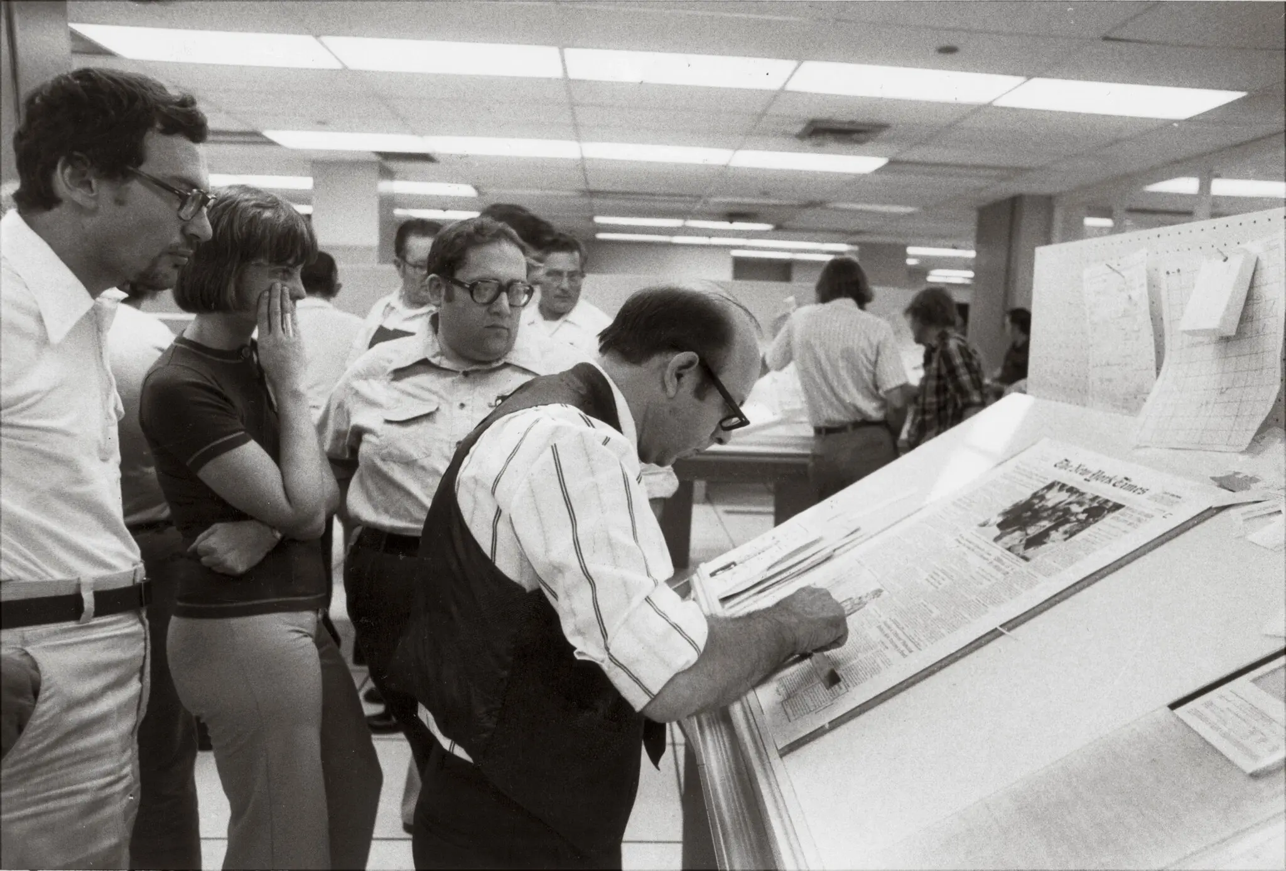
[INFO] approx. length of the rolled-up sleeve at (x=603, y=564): 32 cm.
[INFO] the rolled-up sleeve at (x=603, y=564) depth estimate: 119 cm.
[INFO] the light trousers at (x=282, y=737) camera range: 140 cm.
